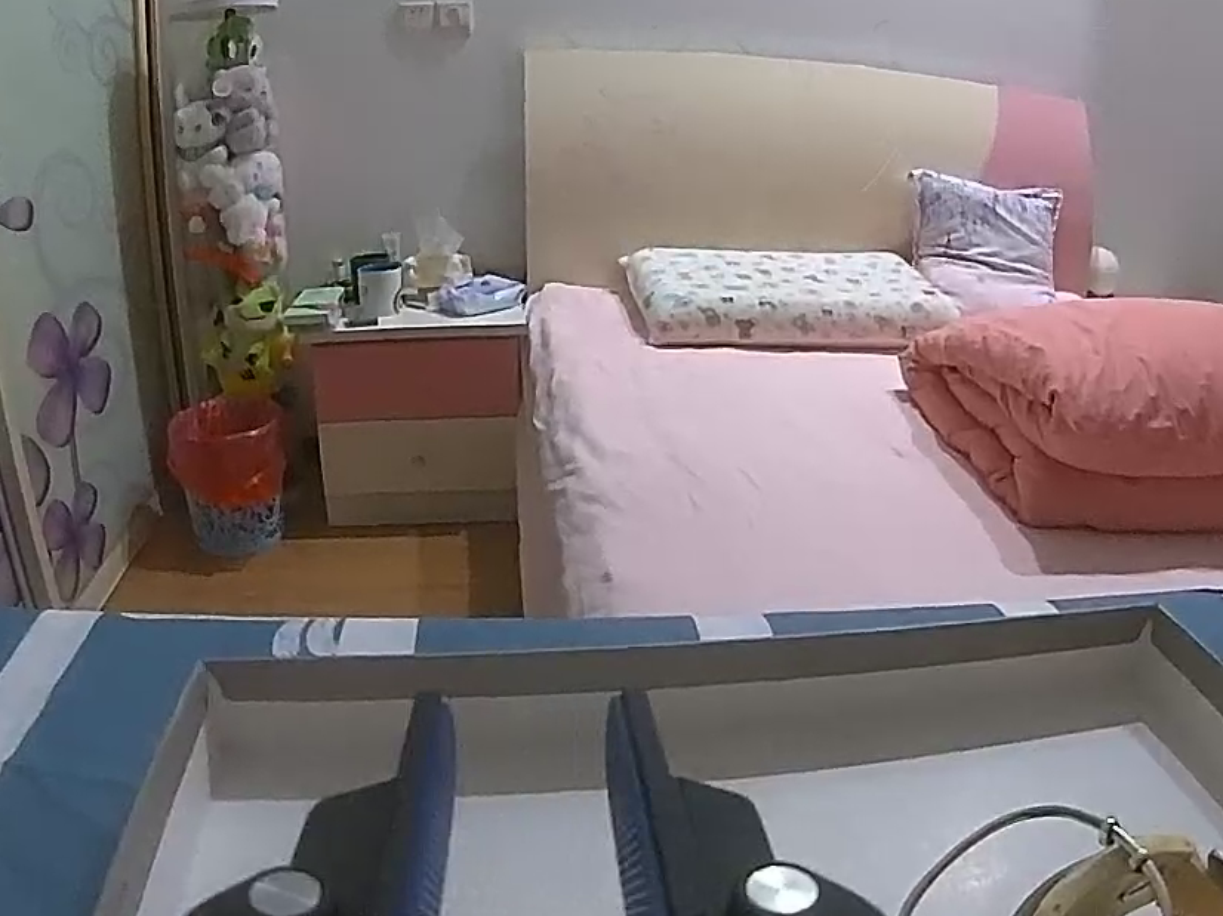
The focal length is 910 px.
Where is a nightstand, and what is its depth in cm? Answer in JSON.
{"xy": [413, 398], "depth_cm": 186.7}
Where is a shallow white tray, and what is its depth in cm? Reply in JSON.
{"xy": [866, 746], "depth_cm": 26.0}
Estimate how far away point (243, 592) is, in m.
1.749
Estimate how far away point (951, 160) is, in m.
1.940
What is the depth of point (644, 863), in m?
0.082
